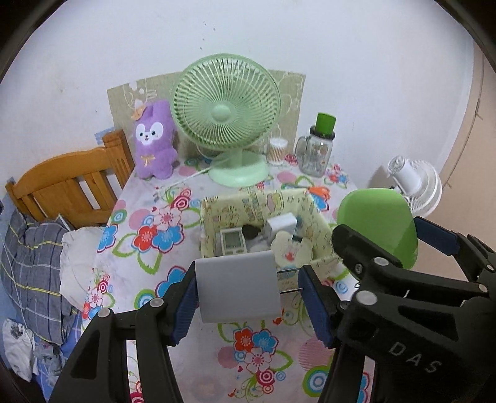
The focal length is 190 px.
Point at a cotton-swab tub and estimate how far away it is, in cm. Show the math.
Pixel: (277, 151)
Edges: (273, 164), (280, 137)
Span in the image = √((280 − 273)² + (164 − 137)²) = 28 px
Actual span ≈ 8.5 cm
Distance = focal length × actual span ÷ span in the image = 190 × 8.5 ÷ 28 = 57.7 cm
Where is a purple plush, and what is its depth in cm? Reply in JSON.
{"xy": [153, 139], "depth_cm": 43.2}
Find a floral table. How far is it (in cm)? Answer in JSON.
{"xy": [148, 272], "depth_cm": 31.6}
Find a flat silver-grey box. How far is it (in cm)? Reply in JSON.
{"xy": [237, 286], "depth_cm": 9.6}
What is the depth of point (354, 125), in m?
0.567
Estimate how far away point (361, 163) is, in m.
0.704
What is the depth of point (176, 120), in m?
0.341
